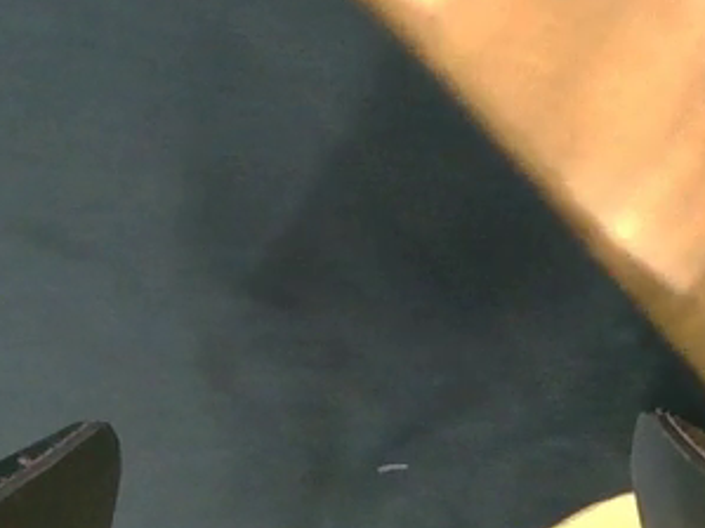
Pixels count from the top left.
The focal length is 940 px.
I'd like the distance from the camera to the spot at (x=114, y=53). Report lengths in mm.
163 mm
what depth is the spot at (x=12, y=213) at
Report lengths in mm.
187 mm
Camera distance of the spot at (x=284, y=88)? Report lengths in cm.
15.6 cm
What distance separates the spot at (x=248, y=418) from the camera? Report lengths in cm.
19.2 cm
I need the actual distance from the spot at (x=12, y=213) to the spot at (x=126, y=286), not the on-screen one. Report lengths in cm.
2.6 cm
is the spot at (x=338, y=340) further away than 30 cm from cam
No
